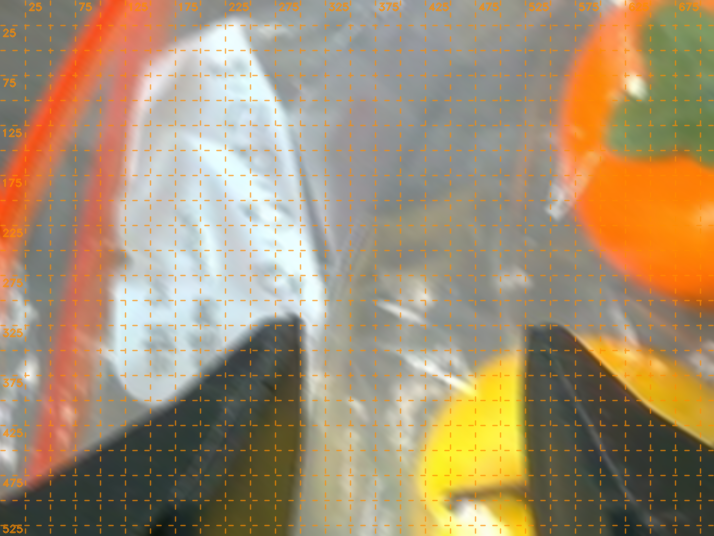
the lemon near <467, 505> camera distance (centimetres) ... 22.0
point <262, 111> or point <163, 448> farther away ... point <262, 111>
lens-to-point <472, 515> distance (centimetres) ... 21.7
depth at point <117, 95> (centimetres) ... 28.2
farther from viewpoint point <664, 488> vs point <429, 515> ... point <429, 515>
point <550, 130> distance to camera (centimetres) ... 31.5
